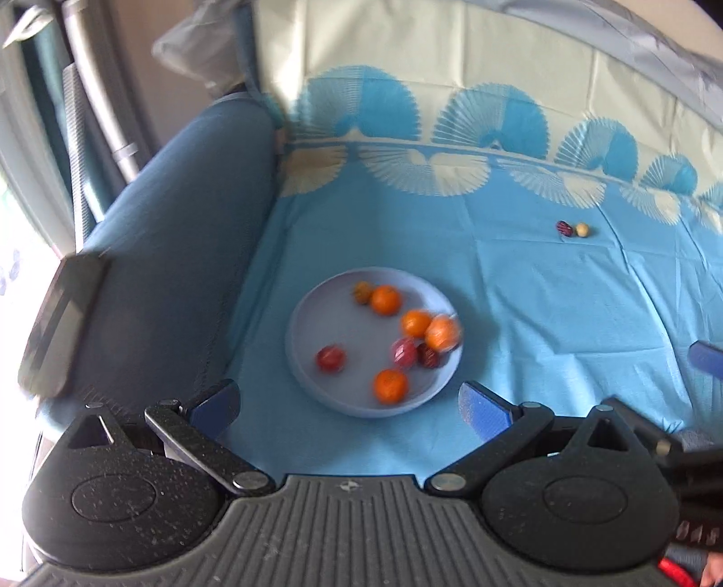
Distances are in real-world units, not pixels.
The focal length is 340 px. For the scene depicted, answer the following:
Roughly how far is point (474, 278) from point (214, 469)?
17.28 inches

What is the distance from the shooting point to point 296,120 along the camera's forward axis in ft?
1.922

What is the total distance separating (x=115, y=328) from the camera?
0.242m

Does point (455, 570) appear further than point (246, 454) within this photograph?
No

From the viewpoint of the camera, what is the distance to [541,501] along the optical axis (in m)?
0.048

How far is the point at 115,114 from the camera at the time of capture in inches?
20.87

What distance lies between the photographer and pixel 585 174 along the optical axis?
0.605 metres

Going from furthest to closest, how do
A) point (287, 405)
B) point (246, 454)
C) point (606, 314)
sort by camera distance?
point (606, 314)
point (287, 405)
point (246, 454)

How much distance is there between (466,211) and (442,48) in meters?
0.333

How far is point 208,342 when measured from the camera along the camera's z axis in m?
0.343

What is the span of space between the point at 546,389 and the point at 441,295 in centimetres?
17.3

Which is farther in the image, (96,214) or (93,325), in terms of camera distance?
(96,214)

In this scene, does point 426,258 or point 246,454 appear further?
point 426,258

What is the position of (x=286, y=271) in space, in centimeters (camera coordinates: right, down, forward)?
(-9.2, -4.2, 46.1)

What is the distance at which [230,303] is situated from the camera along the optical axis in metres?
0.409

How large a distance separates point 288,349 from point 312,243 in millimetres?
194

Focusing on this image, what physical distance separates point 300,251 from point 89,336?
32.0 cm

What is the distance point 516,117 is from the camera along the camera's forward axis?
564mm

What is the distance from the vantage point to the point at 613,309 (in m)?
0.395

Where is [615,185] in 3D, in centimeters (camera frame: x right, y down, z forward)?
(62.9, -27.7, 58.5)

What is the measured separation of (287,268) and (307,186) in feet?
0.707

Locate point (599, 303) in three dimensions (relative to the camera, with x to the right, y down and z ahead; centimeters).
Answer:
(36.8, 0.3, 40.3)

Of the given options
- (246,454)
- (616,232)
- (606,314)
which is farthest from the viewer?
(616,232)
